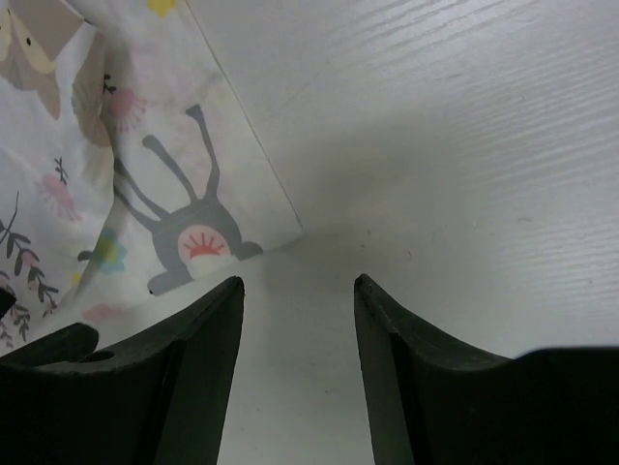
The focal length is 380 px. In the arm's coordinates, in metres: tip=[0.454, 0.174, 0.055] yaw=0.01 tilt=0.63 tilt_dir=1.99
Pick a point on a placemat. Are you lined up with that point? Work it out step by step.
Placemat: at (116, 145)
Where the gripper would land if it went straight down: (310, 269)
Gap right in the picture ≈ -0.085 m
Gap up in the picture ≈ 0.053 m
Picture right, in the arm's axes = (cos(yaw), sin(yaw)) = (cos(0.01), sin(0.01)) = (1.000, 0.010)
Picture up, in the arm's axes = (-sin(yaw), cos(yaw)) = (-0.010, 1.000)
Move = gap right × picture right + gap up × picture up = -0.085 × (1.000, 0.010) + 0.053 × (-0.010, 1.000) = (-0.086, 0.052) m
Goal = tip + move = (0.454, 0.174) + (-0.086, 0.052) = (0.368, 0.226) m
Distance to move = √((-0.086)² + 0.052²) = 0.100 m
Lined up (within 0.02 m)? 0.100 ≥ 0.02, so no
